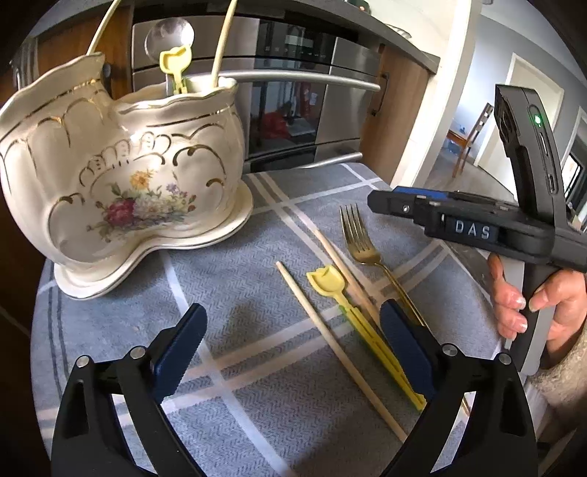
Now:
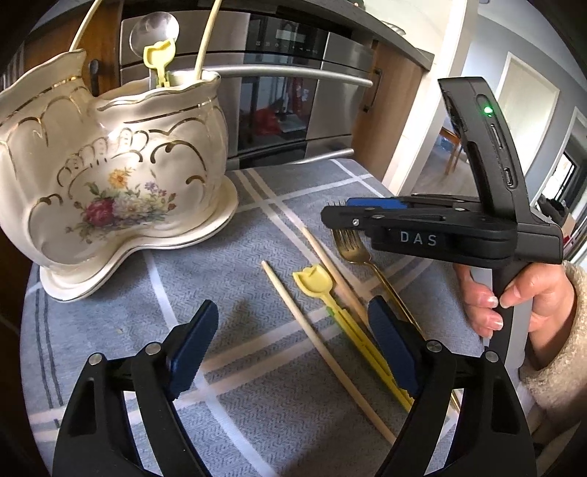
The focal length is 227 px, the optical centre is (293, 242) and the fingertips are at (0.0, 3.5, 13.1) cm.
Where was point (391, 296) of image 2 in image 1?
[401, 297]
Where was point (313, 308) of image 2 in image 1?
[326, 307]
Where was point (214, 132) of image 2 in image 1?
[232, 137]
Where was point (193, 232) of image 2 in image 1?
[211, 233]
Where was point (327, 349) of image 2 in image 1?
[339, 346]
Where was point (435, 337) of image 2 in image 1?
[446, 338]
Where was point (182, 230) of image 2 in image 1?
[200, 231]
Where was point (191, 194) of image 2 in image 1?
[211, 196]
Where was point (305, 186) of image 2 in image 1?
[316, 190]
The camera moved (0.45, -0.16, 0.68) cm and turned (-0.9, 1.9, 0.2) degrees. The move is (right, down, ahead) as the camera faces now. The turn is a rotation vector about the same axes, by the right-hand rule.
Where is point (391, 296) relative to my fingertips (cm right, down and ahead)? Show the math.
In image 1: (401, 297)
Lens distortion: too large to triangulate
Depth by eye ~ 16.2 cm
Right of the camera ~ 7.6 cm
Down from the camera ~ 4.2 cm
Offset = (right, down, depth) - fingertips = (7.6, 4.2, 16.2) - (0.0, 3.5, 13.1) = (7.6, 0.7, 3.1) cm
Would closing now pinch that exact spot? no
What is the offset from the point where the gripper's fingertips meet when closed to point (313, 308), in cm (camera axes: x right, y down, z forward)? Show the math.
In image 1: (326, 307)
Lens distortion: small
Corrected for the turn = (326, 307) rotated by (0.9, -1.9, -0.2) degrees = (318, 303)
Disparity in x = 318 - 313 = 5 px, too small to triangulate
Depth by eye ~ 14.7 cm
Right of the camera = (x - centre x) * depth / focal length = (313 - 293) * 14.7 / 227 = 1.3 cm
Down from the camera = (y - centre y) * depth / focal length = (308 - 242) * 14.7 / 227 = 4.3 cm
Offset = (right, down, depth) - fingertips = (1.3, 4.3, 14.7) - (0.0, 3.5, 13.1) = (1.3, 0.8, 1.6) cm
Would closing now pinch that exact spot? maybe
